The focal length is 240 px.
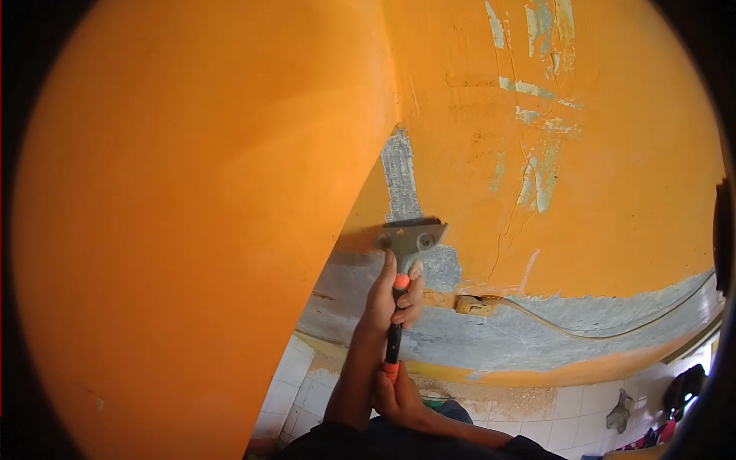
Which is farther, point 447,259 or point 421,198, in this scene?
point 447,259

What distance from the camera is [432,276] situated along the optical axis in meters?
0.400

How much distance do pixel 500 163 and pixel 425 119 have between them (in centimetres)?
8.5

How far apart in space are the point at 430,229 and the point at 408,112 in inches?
5.68

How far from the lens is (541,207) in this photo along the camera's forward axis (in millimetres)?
218

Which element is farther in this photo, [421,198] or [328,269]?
[328,269]

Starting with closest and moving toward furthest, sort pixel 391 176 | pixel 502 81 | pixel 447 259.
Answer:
pixel 502 81 → pixel 391 176 → pixel 447 259

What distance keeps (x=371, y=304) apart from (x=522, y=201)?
22.4cm

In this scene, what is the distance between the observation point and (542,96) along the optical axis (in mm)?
130

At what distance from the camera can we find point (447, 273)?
0.377 meters

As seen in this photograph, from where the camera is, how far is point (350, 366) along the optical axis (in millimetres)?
324

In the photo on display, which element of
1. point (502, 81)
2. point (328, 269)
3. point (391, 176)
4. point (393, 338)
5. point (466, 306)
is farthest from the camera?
point (328, 269)

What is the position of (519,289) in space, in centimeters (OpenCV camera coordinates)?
(26.2, 9.4, 35.5)

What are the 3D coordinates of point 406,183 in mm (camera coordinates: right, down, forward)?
(39, -61, 259)

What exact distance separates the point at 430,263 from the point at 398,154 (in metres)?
0.199

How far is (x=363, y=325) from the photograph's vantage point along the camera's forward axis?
316mm

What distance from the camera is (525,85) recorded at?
0.427 feet

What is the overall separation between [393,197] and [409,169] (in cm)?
5.0

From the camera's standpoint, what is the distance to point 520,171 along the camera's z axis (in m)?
0.195

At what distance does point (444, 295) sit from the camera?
445 millimetres

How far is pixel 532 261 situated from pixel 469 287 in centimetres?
13.1

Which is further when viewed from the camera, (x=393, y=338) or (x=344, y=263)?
(x=344, y=263)

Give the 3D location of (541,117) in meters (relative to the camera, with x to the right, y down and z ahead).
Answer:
(0.147, -0.104, 0.145)
